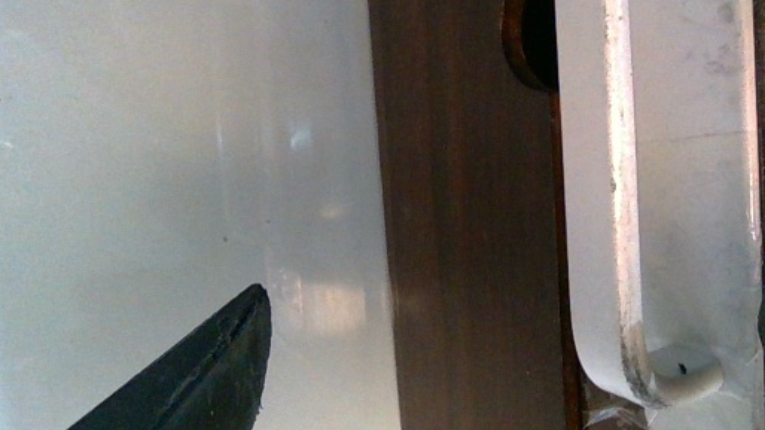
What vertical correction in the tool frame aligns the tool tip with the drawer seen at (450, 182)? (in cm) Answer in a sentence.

In the end effector's frame, the vertical correction needed to align with the drawer seen at (450, 182) is 3.6 cm down.

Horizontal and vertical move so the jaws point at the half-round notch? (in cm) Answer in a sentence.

In the wrist camera view, aligning the jaws with the half-round notch takes a move of 1.0 cm right and 2.3 cm up.

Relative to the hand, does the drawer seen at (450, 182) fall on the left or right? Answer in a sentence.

To center on the drawer, the arm must translate left.

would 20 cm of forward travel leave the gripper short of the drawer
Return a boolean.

false

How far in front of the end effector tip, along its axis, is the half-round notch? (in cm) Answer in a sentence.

In the gripper's forward direction, the gap from the tips to the half-round notch measures 8.6 cm.

